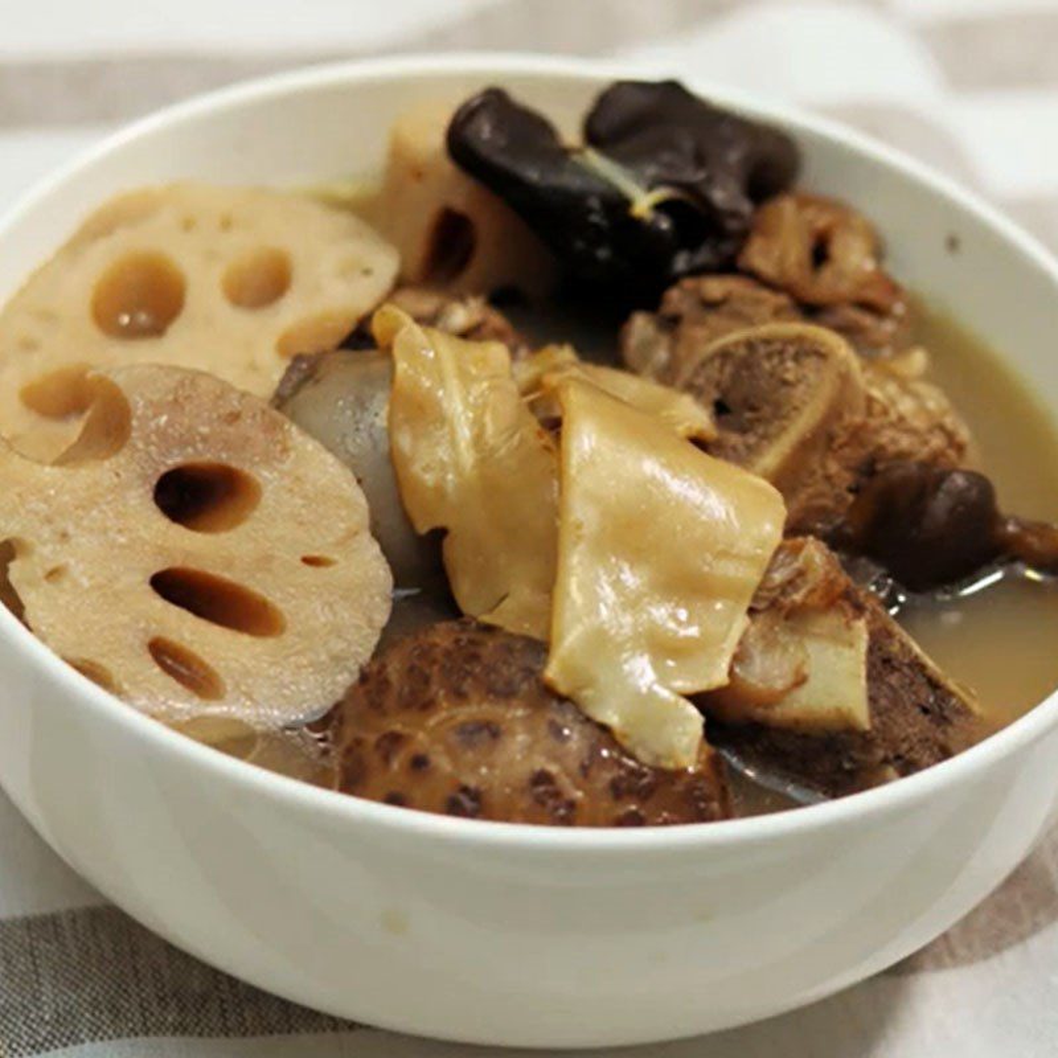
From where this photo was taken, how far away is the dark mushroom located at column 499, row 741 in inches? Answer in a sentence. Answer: The dark mushroom located at column 499, row 741 sits about 16.4 inches away.
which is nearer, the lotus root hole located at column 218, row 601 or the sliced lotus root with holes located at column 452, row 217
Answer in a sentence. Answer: I'd say the lotus root hole.
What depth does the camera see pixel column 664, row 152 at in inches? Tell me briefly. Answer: Depth: 20.9 inches.
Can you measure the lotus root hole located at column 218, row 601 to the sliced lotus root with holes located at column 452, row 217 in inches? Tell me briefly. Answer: Best guess: 4.2 inches.
